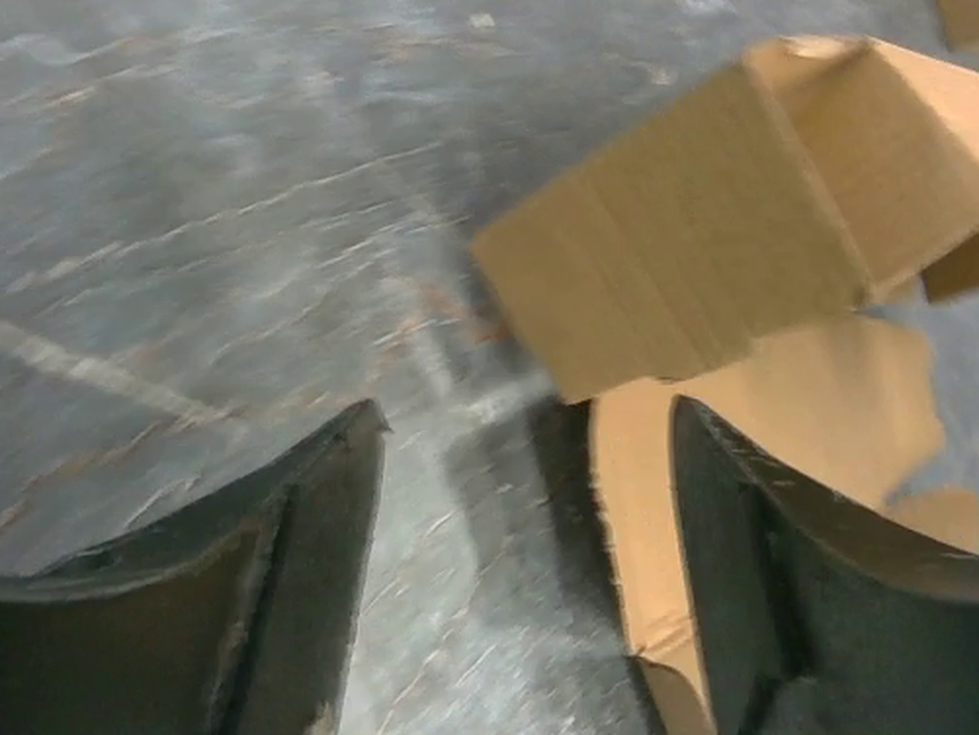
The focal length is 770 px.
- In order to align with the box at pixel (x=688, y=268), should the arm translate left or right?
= right
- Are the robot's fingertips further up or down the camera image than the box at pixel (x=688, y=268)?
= down
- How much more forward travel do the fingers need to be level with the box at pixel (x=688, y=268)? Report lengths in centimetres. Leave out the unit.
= 3.3
